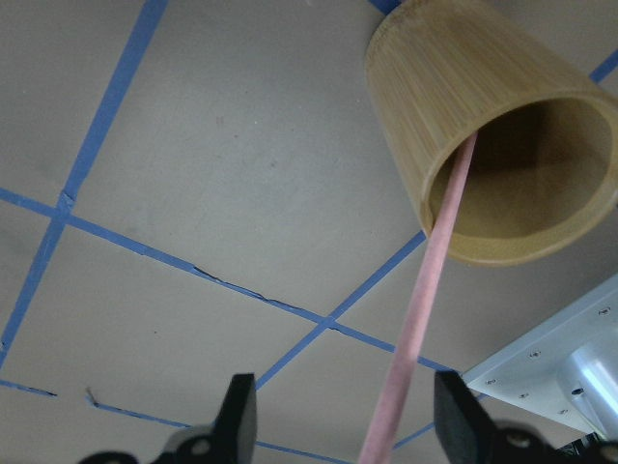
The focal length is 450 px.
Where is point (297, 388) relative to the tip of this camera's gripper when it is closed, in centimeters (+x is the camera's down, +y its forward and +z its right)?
(11.4, 33.5, -2.6)

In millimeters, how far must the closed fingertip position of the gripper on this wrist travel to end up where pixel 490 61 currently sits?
133

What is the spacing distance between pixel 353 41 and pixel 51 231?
251mm

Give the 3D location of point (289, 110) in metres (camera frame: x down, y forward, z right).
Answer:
(-0.076, 0.280, -0.014)

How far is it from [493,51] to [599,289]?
336 millimetres

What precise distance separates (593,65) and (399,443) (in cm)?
51.3

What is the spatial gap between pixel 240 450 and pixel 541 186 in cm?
17.4

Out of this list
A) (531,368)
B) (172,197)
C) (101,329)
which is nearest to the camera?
(172,197)

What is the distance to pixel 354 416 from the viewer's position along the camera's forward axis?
54.9 cm

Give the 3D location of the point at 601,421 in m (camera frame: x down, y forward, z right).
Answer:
(0.185, 0.435, 0.283)

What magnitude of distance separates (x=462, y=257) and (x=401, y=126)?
2.45 inches

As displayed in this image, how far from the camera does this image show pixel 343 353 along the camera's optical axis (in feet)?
1.501

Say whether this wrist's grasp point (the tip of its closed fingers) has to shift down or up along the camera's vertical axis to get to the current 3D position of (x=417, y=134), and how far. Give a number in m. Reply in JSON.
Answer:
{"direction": "up", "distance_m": 0.096}

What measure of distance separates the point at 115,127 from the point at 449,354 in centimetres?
38.3

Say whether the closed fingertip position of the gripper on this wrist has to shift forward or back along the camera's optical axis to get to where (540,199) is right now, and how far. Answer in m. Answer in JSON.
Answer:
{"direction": "forward", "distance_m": 0.045}

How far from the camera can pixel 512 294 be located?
415mm

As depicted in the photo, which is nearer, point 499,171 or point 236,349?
point 499,171

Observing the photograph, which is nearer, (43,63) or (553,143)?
(553,143)

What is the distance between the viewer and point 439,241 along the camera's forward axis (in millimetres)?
173

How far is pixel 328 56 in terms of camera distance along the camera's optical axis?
0.260 metres

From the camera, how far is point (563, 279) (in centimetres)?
40.7

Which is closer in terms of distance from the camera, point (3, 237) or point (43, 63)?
point (43, 63)

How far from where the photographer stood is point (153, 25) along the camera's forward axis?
9.52 inches

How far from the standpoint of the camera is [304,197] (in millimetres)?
325

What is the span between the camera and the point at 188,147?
0.292 m

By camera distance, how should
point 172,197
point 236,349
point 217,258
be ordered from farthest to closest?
point 236,349 → point 217,258 → point 172,197

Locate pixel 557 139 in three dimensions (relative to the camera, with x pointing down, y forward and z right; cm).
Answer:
(-4.2, 20.5, 11.3)
